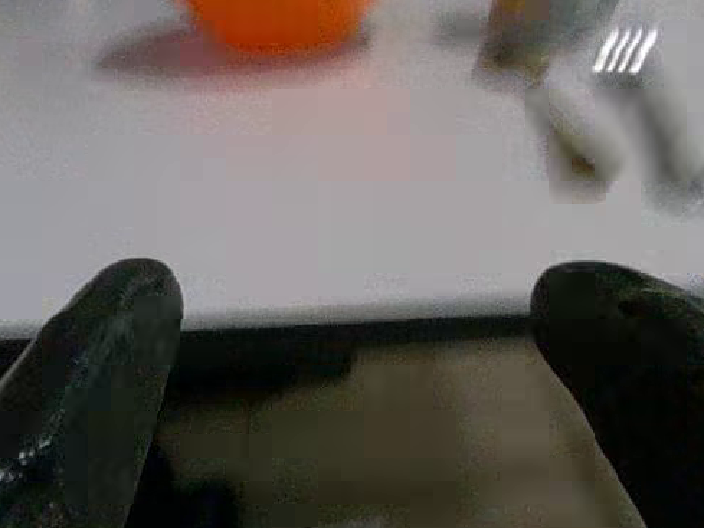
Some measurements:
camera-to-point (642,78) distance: 31.0 cm
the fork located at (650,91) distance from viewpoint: 29.9 cm
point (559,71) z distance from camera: 33.9 cm
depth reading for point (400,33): 42.1 cm
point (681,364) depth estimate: 7.0 cm
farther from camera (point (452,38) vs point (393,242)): point (452,38)
